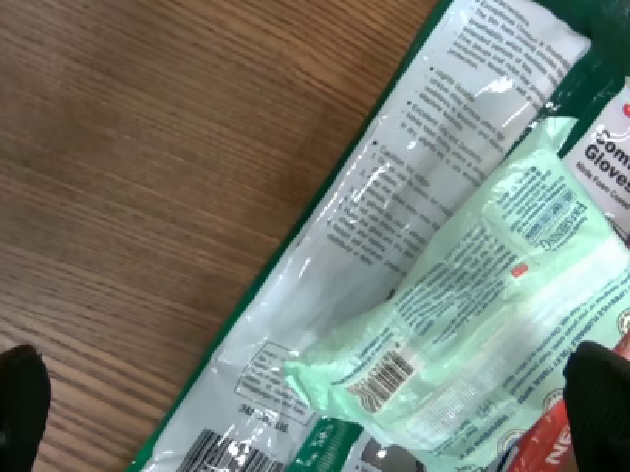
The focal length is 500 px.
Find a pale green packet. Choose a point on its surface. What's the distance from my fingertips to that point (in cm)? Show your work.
Where the fingertips would meet: pixel (304, 372), depth ≈ 9.5 cm
Pale green packet: pixel (437, 370), depth ≈ 16.3 cm
Forward = object depth - fingertip depth = 16.3 - 9.5 = 6.8 cm
Right of the fingertips ≈ 4.2 cm
Down from the fingertips ≈ 2.3 cm
Distance = √(forward² + right² + down²) = √(6.8² + 4.2² + 2.3²) = 8.3 cm
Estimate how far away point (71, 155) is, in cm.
17.8
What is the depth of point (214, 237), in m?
0.188
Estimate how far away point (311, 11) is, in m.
0.186
